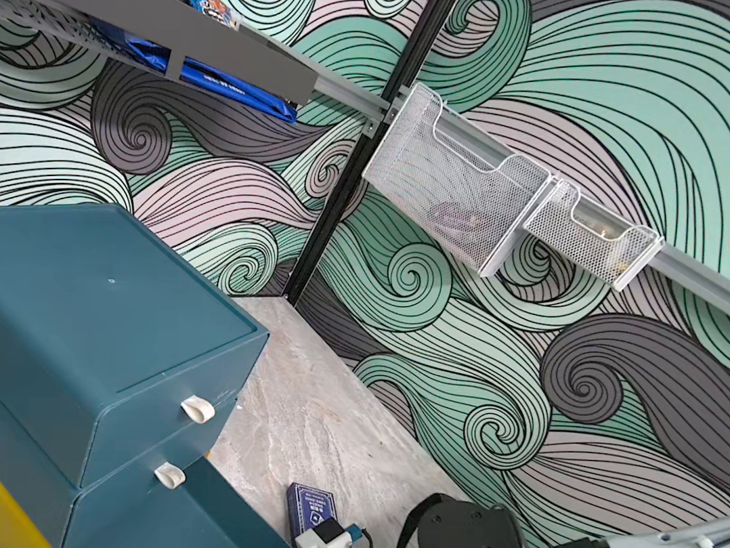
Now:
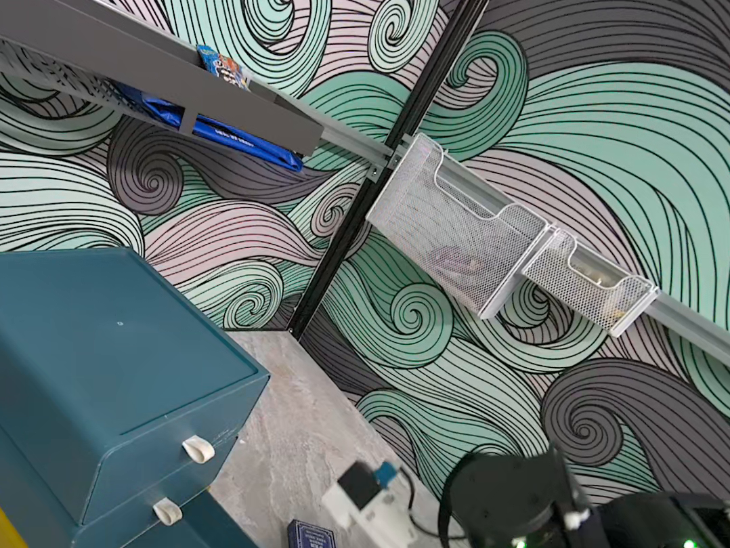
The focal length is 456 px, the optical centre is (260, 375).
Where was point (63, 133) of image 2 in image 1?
[42, 84]
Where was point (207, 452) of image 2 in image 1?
[207, 412]
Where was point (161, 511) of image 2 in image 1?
[163, 475]
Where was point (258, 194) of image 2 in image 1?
[250, 152]
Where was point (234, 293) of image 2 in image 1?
[228, 258]
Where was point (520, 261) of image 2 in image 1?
[521, 215]
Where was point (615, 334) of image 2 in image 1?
[618, 288]
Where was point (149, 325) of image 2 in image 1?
[141, 281]
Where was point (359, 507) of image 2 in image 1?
moved
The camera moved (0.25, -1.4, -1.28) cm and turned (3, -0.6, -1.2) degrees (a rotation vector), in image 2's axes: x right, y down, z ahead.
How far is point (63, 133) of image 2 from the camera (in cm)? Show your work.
Same point in image 1: (42, 84)
Lens distortion: small, but non-square pixels can throw off triangulation
Depth ≈ 55.0 cm
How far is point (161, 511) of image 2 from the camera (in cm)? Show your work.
Same point in image 1: (163, 475)
Lens distortion: small, but non-square pixels can throw off triangulation
Depth ≈ 38.4 cm
